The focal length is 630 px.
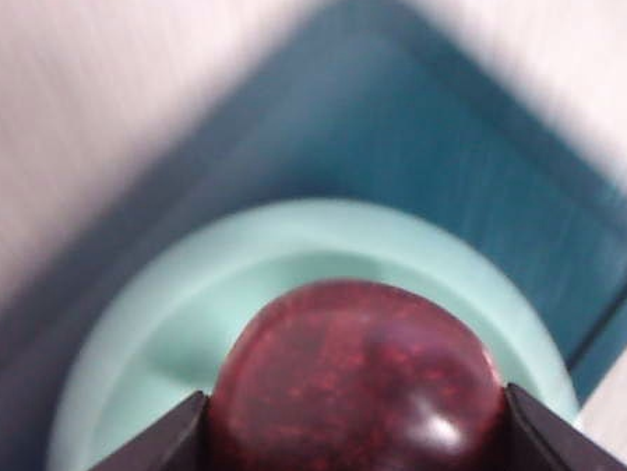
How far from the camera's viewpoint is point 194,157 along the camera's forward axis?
230mm

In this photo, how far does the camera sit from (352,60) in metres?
0.241

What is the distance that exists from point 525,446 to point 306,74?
0.560 feet

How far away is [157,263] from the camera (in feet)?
0.722

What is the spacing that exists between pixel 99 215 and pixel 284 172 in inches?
2.54

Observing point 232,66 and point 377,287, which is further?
point 232,66

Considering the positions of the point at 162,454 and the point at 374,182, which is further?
the point at 374,182

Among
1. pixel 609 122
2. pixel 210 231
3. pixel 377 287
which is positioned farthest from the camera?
pixel 609 122

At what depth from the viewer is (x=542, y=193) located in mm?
232

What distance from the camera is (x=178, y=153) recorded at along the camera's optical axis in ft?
0.754

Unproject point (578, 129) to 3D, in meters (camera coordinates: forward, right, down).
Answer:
(0.241, 0.103, -0.041)

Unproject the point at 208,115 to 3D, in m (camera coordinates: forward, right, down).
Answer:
(0.234, -0.038, -0.043)

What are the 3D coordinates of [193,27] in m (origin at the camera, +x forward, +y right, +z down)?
(0.244, -0.044, -0.078)

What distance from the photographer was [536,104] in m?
0.238

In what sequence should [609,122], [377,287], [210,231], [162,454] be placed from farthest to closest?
[609,122]
[210,231]
[377,287]
[162,454]

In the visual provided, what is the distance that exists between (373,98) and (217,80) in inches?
2.29

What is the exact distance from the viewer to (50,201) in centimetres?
22.5

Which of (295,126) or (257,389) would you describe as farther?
(295,126)

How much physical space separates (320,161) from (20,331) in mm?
114

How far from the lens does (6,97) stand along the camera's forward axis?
23.3cm

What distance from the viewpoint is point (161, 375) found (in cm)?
18.2

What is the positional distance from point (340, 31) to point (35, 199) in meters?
0.125

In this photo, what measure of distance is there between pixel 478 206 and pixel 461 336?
4.94 inches
